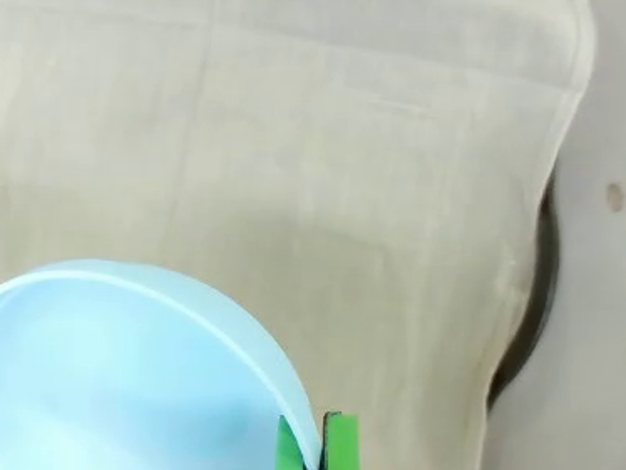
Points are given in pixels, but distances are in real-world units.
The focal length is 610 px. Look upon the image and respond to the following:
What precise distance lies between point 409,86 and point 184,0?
0.14m

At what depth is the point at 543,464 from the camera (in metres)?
0.32

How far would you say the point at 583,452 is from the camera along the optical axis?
315 millimetres

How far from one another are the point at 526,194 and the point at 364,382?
13.4 cm

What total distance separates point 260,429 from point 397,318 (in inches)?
6.86

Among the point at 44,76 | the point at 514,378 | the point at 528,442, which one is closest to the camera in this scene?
the point at 514,378

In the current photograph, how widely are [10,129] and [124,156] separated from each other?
0.297 feet

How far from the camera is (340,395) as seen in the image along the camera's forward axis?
0.33 m

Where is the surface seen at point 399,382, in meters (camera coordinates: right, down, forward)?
(0.047, 0.080, 0.324)

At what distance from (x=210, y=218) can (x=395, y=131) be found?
114 millimetres

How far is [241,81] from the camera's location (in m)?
0.34

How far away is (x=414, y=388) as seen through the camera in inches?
12.65

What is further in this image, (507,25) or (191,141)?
(191,141)

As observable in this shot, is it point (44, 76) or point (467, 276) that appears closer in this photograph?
point (467, 276)

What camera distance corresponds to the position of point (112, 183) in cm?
35.3

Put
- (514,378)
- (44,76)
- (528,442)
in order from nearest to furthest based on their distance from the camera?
(514,378)
(528,442)
(44,76)

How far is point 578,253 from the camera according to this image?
0.31m

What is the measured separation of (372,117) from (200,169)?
10.1 centimetres

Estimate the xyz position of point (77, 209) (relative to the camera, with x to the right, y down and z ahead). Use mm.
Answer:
(-145, -18, 359)

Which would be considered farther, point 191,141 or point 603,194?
point 191,141

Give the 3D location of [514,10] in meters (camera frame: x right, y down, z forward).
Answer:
(0.105, -0.119, 0.294)

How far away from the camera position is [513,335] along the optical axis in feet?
0.96

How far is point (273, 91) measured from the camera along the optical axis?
1.090ft
